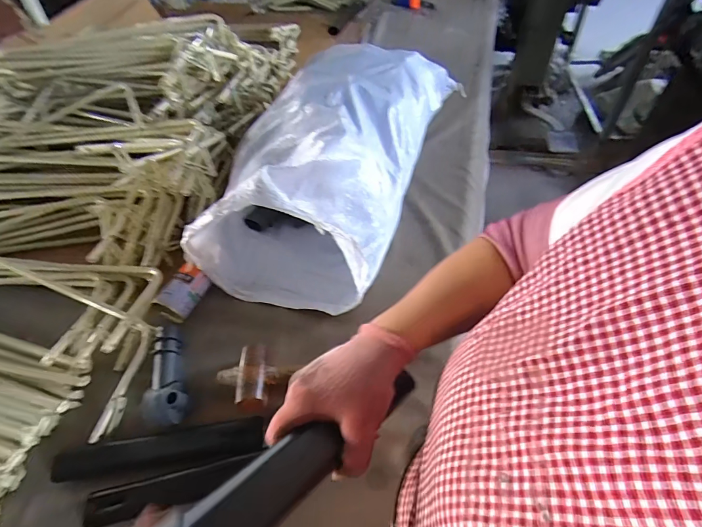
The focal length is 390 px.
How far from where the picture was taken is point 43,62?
1108 millimetres

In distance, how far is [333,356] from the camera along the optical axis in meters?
0.345

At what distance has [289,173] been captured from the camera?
617mm

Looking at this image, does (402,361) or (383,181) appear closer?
(402,361)

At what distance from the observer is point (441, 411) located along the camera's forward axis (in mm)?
279

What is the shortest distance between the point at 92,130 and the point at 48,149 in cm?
14.0

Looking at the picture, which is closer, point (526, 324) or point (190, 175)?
point (526, 324)

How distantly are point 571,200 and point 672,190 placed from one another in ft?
0.390

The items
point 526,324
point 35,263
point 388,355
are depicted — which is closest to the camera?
point 526,324

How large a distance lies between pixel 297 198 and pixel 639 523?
58.5 cm

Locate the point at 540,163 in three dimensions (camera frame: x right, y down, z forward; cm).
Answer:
(100.1, -52.5, 204.9)

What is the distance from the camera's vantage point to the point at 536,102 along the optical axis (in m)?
2.272

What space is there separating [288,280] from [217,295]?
144 millimetres

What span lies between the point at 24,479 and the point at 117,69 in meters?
1.008

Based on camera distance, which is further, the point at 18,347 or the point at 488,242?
the point at 18,347

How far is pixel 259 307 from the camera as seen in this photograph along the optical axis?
0.760 m

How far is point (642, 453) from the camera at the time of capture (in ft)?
0.526

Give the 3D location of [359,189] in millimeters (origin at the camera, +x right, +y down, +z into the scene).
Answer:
(16, -137, 719)

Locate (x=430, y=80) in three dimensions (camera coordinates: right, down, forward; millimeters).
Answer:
(191, -440, 934)

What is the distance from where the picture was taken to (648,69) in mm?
2137

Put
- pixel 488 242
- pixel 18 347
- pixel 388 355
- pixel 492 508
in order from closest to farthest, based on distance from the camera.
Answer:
pixel 492 508 < pixel 388 355 < pixel 488 242 < pixel 18 347

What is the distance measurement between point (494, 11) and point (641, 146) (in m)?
1.145

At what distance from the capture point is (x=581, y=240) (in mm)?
252
